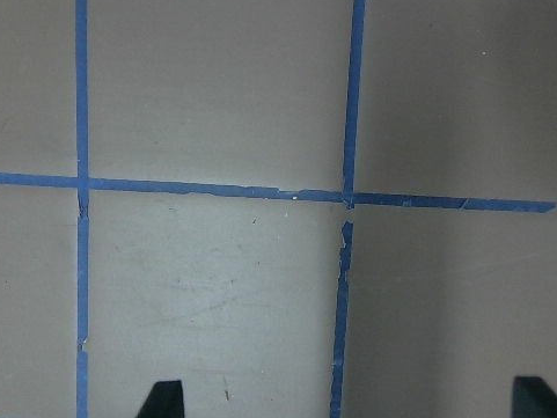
### Roughly how far is the surface at [277, 92] from the surface at [453, 68] in the actual scene? Say it as you would aloud.
fifteen centimetres

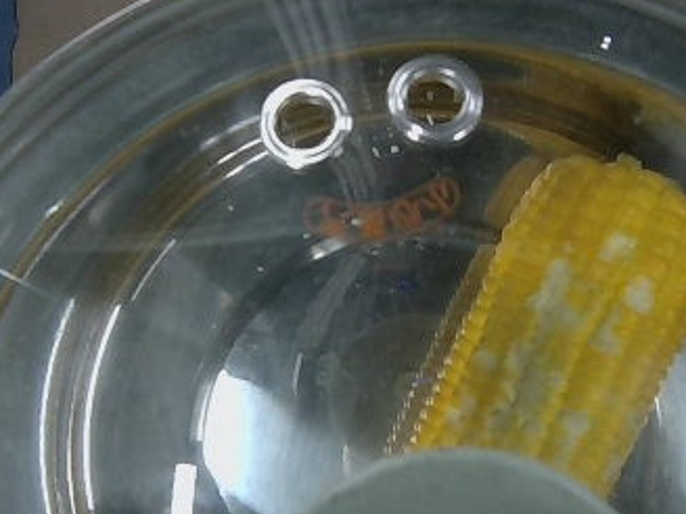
### Roughly how far is the surface at [668, 345] from the surface at [155, 326] in the actual scene? Say it as you would aloud.
thirteen centimetres

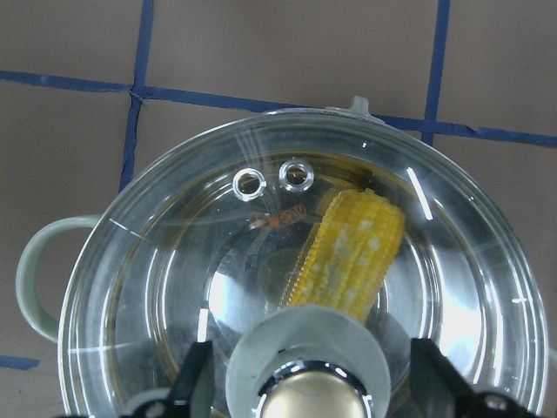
### Roughly how far is the surface at [8, 377] from the surface at [362, 257] in the actual scene? Say it as you would aloud.
thirty-two centimetres

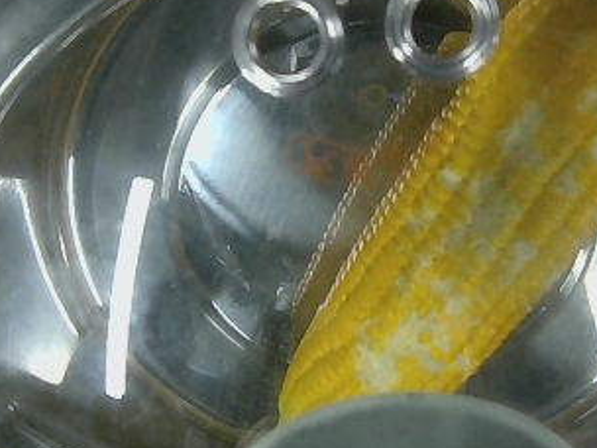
### Roughly how far is the surface at [452, 417] from the surface at [562, 370] in the actual scene? Say it as you would aloud.
sixteen centimetres

